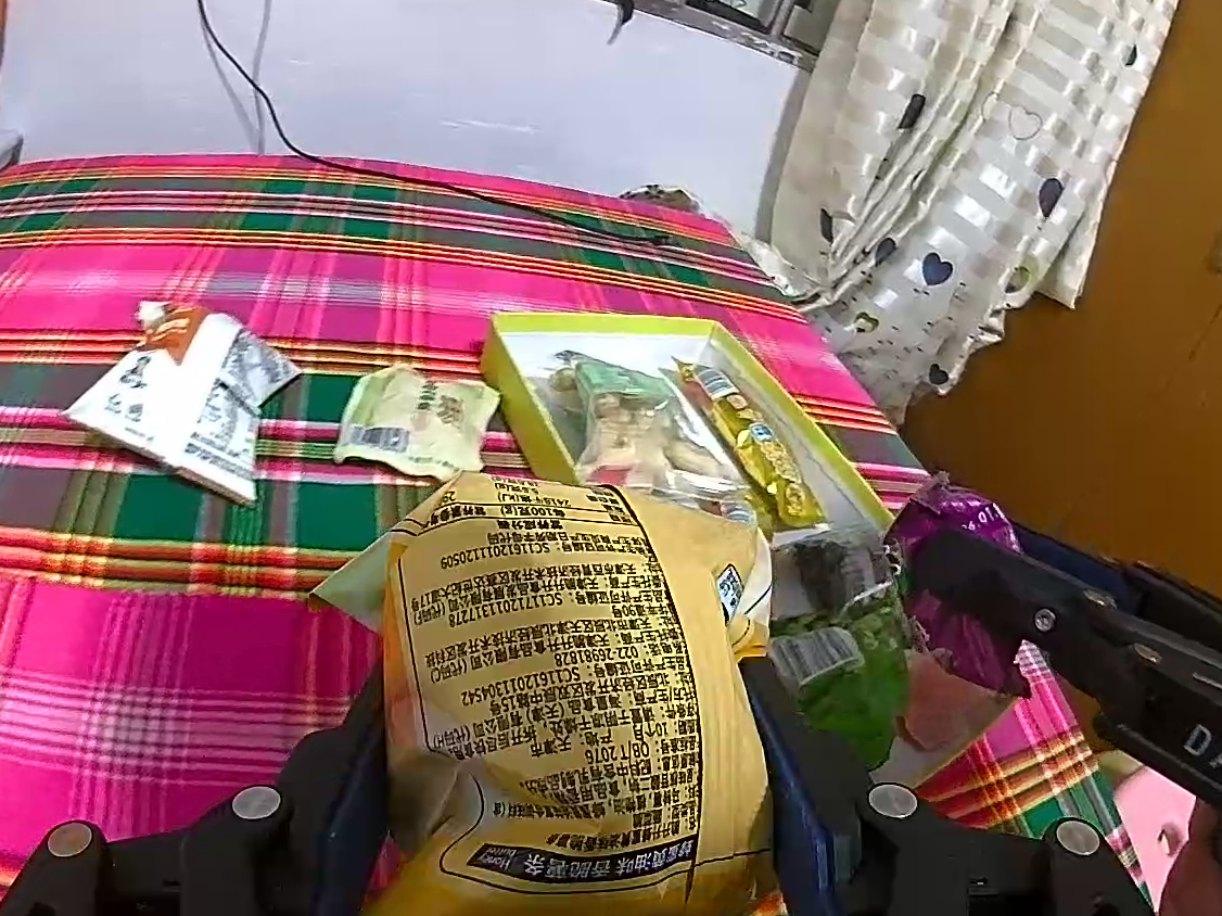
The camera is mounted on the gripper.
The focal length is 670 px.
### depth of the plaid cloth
18.7 cm

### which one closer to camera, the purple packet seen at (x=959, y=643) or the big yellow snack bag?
The big yellow snack bag

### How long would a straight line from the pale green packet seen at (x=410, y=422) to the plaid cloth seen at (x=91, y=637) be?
15.9 cm

